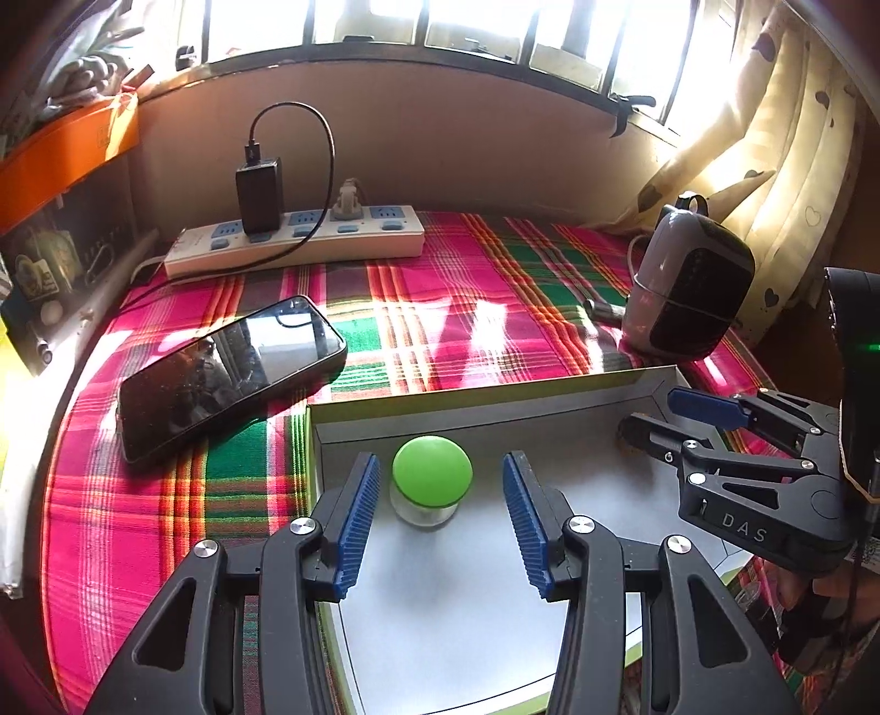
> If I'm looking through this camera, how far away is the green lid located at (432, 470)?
137 mm
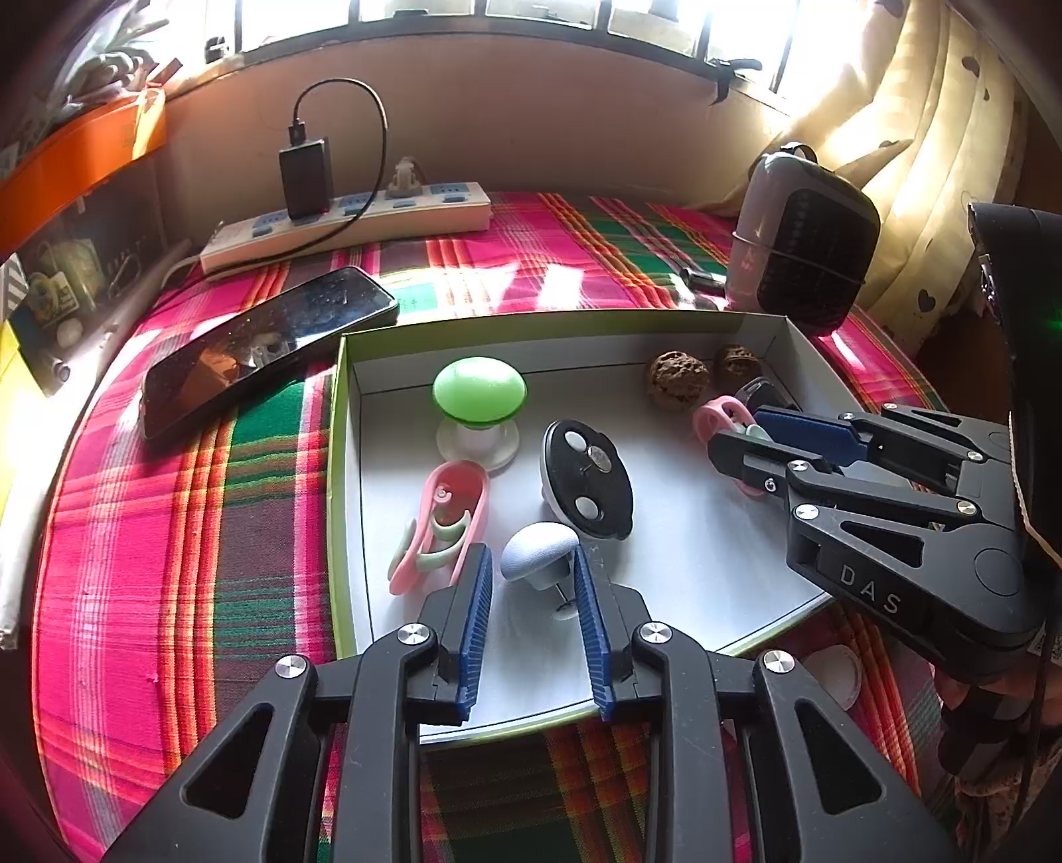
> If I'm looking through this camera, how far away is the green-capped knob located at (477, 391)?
141 mm
